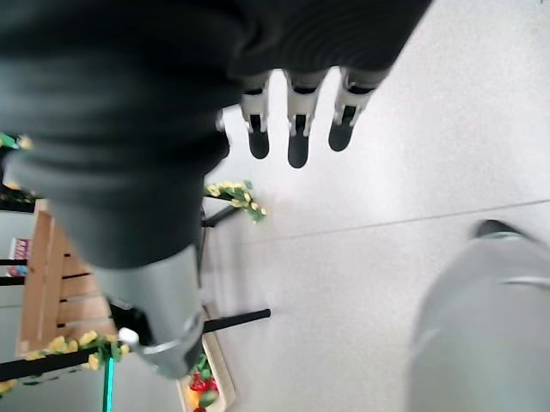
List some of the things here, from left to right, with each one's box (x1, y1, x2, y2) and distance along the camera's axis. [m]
- wooden crate: [176, 308, 236, 412]; 0.905 m
- basket of vegetables: [178, 333, 235, 412]; 0.952 m
- red vegetable: [190, 380, 209, 392]; 0.965 m
- yellow flower garland: [205, 181, 267, 222]; 0.911 m

